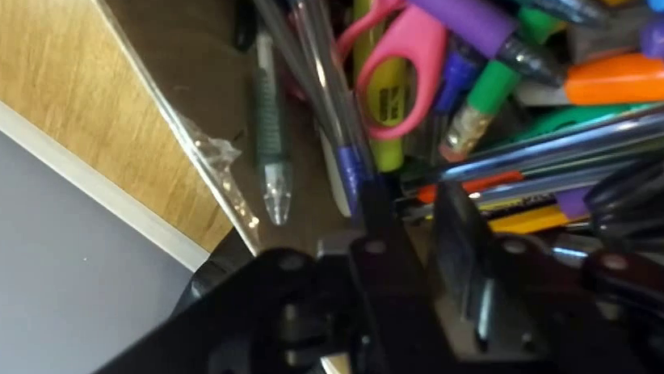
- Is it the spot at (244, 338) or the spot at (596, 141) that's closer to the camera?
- The spot at (244, 338).
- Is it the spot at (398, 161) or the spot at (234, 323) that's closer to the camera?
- The spot at (234, 323).
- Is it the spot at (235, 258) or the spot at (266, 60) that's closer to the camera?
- The spot at (266, 60).
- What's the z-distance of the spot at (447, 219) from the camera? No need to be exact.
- 6 inches.
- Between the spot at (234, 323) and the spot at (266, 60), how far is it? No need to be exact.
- 4 inches.
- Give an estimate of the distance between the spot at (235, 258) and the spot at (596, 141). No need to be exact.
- 48 inches.
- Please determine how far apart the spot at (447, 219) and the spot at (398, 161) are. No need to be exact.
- 2 inches.
